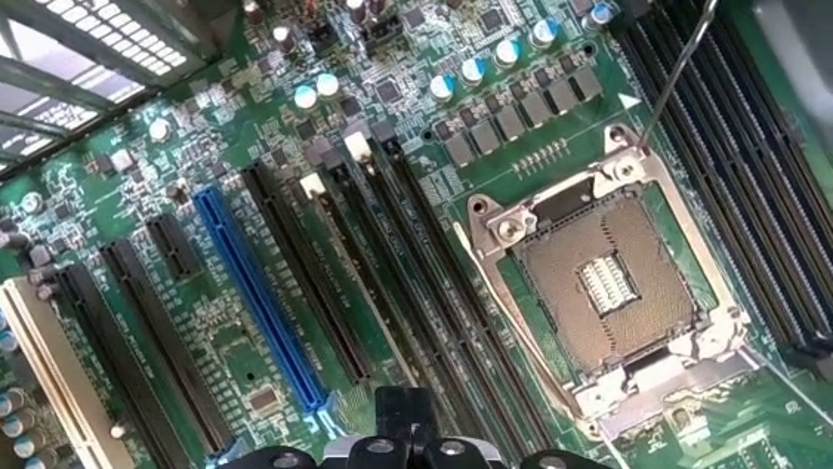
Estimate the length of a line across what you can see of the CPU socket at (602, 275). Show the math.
True span ≈ 8.4 cm
Opposite edges: (554, 185), (667, 395)
Span in the image = √((667 - 554)² + (395 - 185)²) = 238 px
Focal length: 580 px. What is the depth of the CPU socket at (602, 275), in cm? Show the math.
Distance = focal length × true span / span in the image = 580 × 8.4 / 238 = 20.5 cm
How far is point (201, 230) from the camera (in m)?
0.22
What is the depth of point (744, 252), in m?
0.21
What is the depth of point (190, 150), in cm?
22.3
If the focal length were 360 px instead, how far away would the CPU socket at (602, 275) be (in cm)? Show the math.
Distance = focal length × true span / span in the image = 360 × 8.4 / 238 = 12.7 cm
